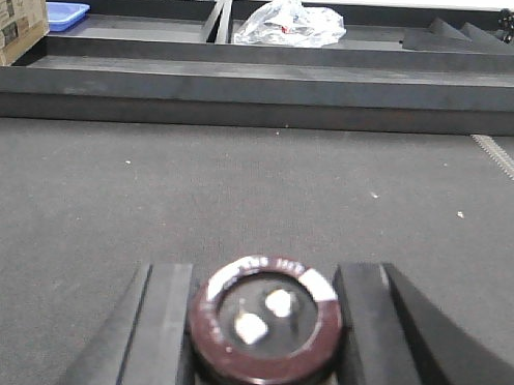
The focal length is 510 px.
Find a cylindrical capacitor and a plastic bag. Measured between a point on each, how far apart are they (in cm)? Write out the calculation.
Cylindrical capacitor: at (266, 315), depth ≈ 9.8 cm
Plastic bag: at (280, 23), depth ≈ 137.6 cm
Offset across the image ≈ 40.3 cm
Depth offset = 137.6 − 9.8 = 127.8 cm
Distance = √(offset across the image² + depth offset²) = √(40.3² + 127.8²) = 134.0 cm
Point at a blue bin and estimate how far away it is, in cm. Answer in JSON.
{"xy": [63, 15], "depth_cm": 154.7}
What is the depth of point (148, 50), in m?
0.991
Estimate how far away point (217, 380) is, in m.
0.091
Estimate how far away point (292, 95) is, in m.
0.735
